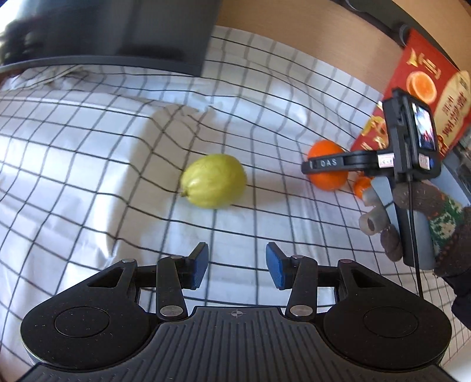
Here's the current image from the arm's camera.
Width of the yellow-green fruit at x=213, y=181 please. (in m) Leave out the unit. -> 0.070
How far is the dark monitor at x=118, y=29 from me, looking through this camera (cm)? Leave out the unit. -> 23.0
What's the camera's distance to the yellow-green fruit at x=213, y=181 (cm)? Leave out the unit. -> 21.2
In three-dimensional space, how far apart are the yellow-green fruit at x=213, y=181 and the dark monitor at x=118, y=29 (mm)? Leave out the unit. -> 286
